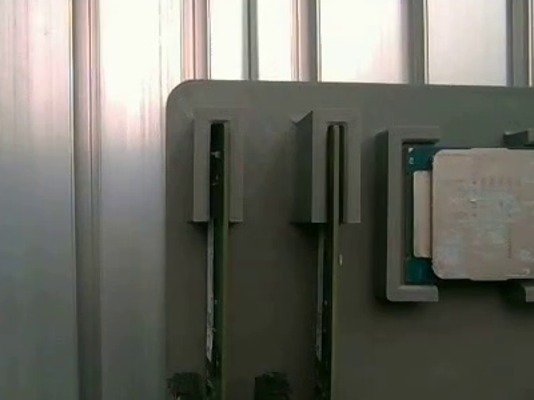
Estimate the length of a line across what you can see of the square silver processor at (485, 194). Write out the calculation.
Physical span ≈ 4.3 cm
Opposite edges: (485, 148), (485, 280)
Span in pixels = 280 - 148 = 132 px
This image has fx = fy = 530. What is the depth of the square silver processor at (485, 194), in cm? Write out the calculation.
Depth = focal length · physical span / span in pixels = 530 · 4.3 / 132 = 17.3 cm
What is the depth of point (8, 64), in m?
0.188
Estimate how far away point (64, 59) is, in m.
0.189
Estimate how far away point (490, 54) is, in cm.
19.1
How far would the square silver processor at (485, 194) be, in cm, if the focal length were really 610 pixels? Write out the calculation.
Depth = focal length · physical span / span in pixels = 610 · 4.3 / 132 = 19.9 cm
